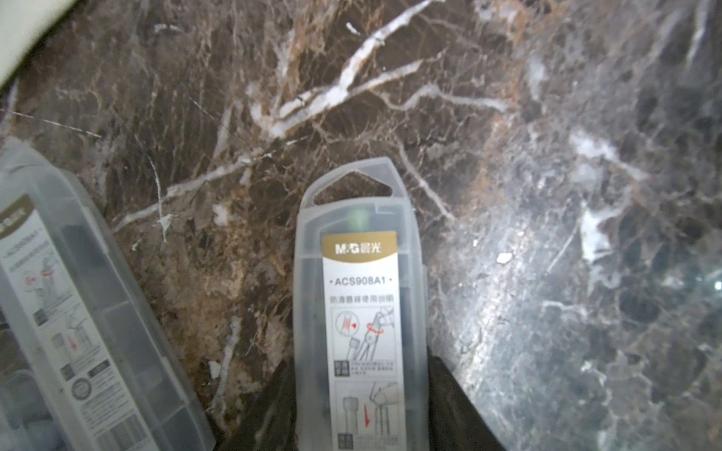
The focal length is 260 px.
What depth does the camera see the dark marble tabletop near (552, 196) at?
about 9.2 cm
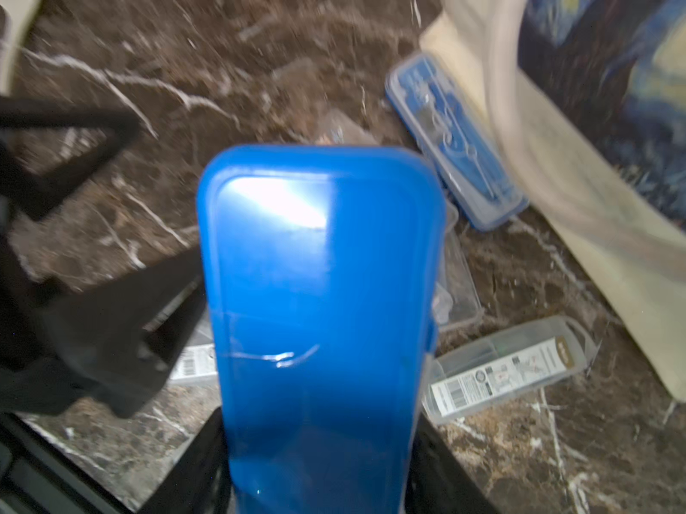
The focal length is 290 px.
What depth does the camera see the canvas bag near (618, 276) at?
about 25.2 cm
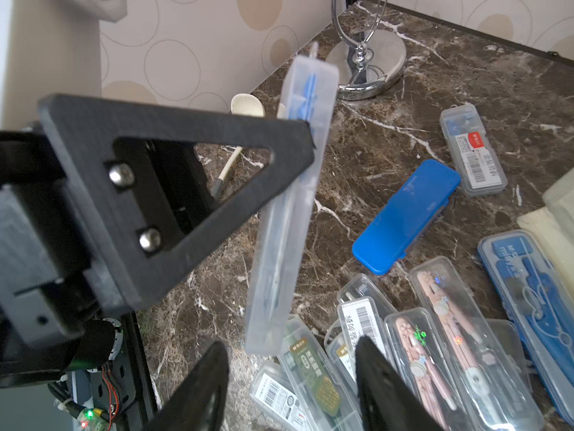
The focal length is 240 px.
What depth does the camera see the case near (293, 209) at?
about 10.0 cm
